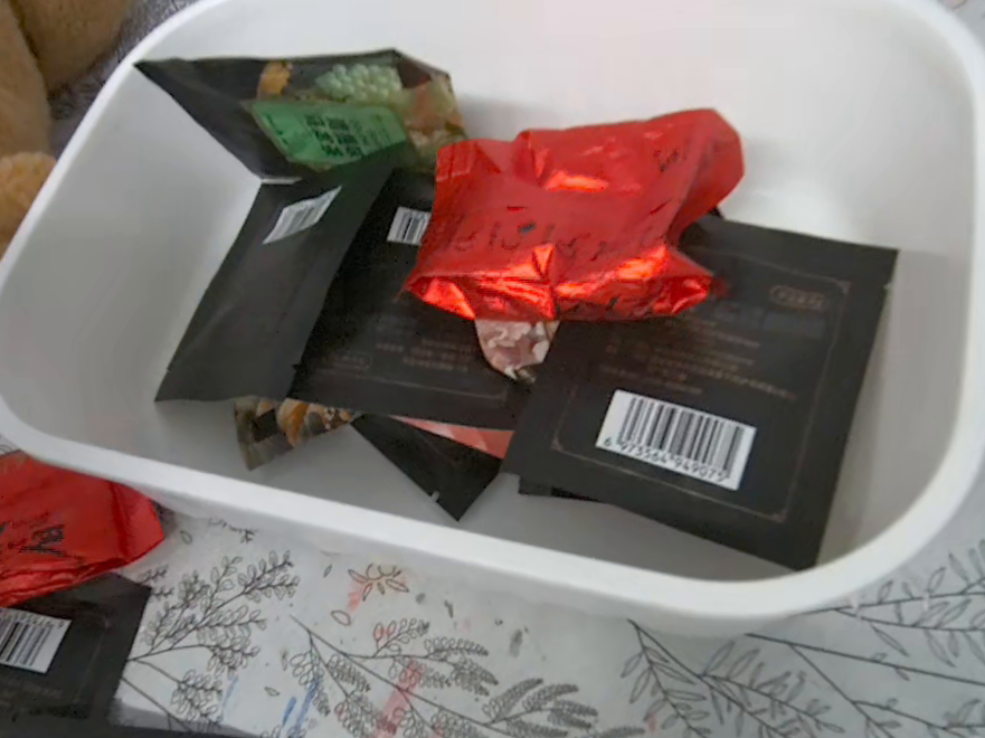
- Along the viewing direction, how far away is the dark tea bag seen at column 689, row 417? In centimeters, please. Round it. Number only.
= 19
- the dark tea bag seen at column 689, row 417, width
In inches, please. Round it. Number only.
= 3
